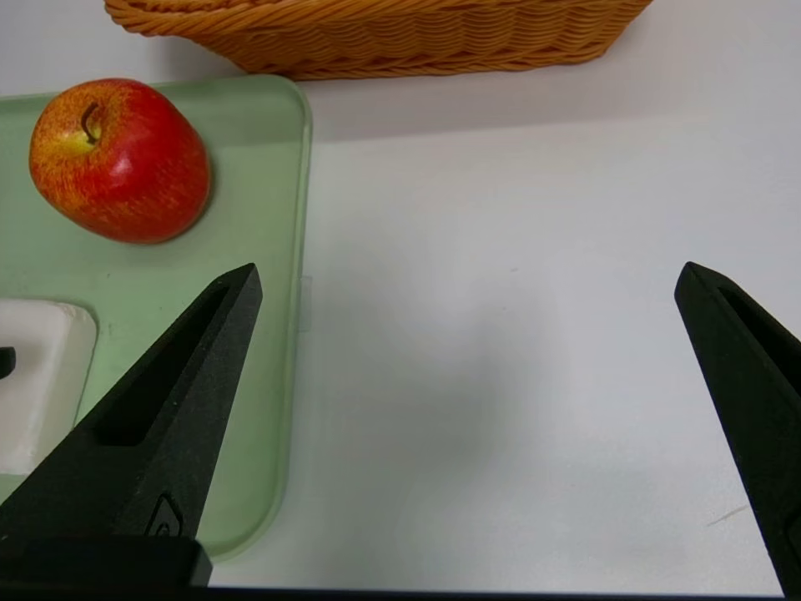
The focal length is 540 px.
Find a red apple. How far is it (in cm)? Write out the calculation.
Position in the image: (120, 158)
Edges: (78, 224), (167, 99)
Size in the image = sqrt((167 - 78)^2 + (224 - 99)^2) = 153 px
True size: about 7.4 cm
Distance from the camera = focal length * true size / size in the image = 540 * 7.4 / 153 = 26.1 cm
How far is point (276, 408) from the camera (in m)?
0.269
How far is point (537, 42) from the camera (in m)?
0.288
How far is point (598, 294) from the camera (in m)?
0.269
